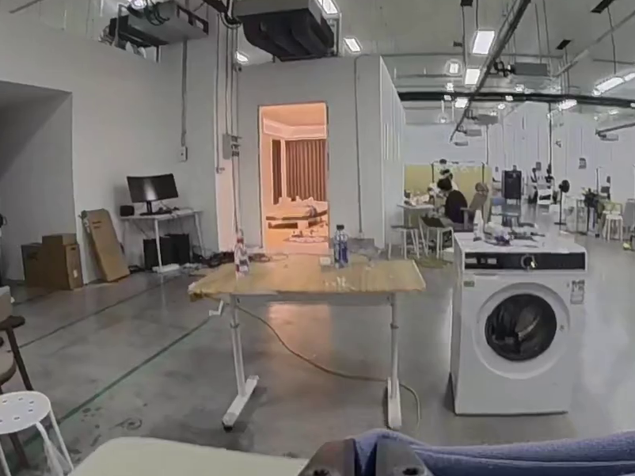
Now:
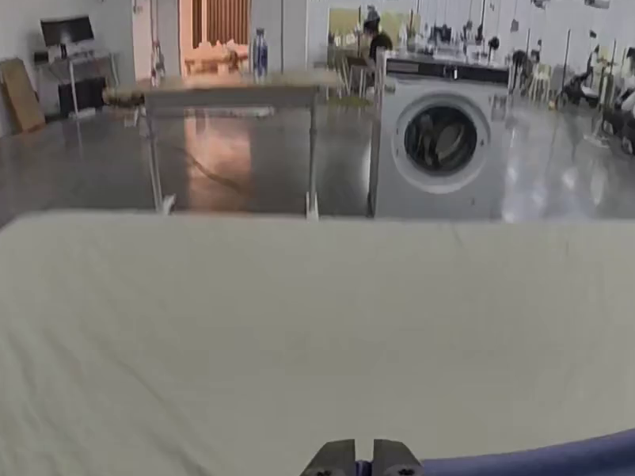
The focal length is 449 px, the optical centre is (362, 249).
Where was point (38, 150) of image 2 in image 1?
[122, 304]
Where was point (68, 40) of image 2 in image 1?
[153, 197]
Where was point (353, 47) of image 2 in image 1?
[428, 207]
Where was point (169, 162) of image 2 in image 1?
[251, 338]
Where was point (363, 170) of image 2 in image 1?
[443, 336]
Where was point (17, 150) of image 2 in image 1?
[101, 300]
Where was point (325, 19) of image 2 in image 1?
[400, 177]
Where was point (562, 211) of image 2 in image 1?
out of view
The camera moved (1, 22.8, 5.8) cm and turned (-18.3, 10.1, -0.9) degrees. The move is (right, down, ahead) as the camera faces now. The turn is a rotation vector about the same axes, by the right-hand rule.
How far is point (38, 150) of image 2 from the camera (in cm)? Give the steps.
Same point in image 1: (122, 304)
Lens distortion: too large to triangulate
Estimated depth ≈ 356.5 cm
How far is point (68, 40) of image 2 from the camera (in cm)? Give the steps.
Same point in image 1: (153, 197)
Lens distortion: too large to triangulate
Estimated depth ≈ 442.9 cm
